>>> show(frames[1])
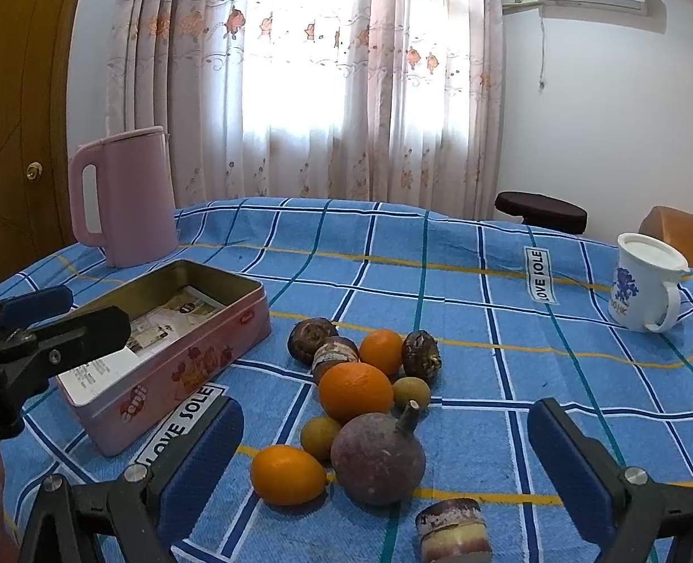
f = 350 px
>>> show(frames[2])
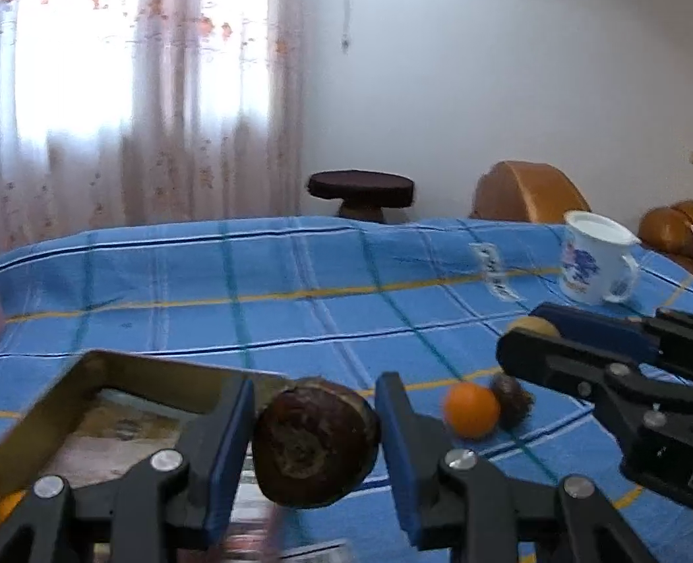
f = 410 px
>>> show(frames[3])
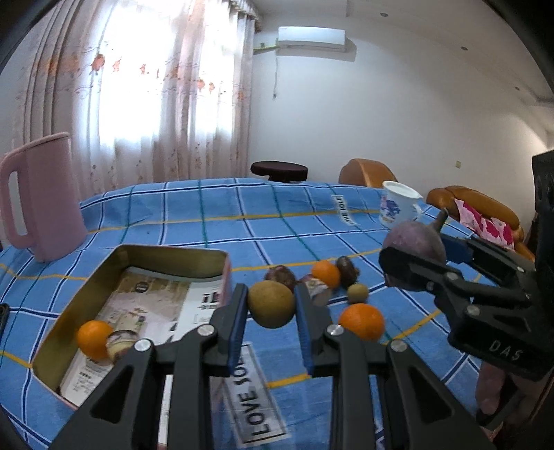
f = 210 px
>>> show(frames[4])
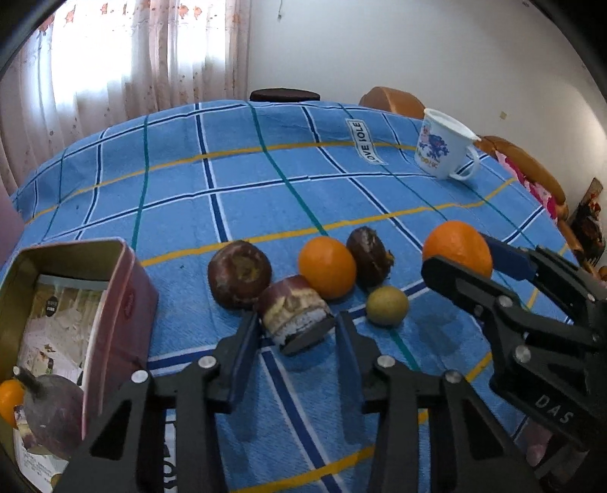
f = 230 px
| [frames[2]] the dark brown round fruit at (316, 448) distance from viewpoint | 105 millimeters. |
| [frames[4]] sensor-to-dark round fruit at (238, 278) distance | 122 millimeters. |
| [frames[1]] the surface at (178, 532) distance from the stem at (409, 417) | 123 millimeters. |
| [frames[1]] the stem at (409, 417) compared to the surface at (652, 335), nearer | The stem at (409, 417). |
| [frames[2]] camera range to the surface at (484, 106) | 2255 millimeters. |
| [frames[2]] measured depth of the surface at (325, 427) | 106 millimeters. |
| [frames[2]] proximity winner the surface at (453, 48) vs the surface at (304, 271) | The surface at (304, 271). |
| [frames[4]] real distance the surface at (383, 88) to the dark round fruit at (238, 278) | 1521 millimeters. |
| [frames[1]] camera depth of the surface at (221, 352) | 264 millimeters. |
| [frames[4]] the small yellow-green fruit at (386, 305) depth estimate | 125 millimeters. |
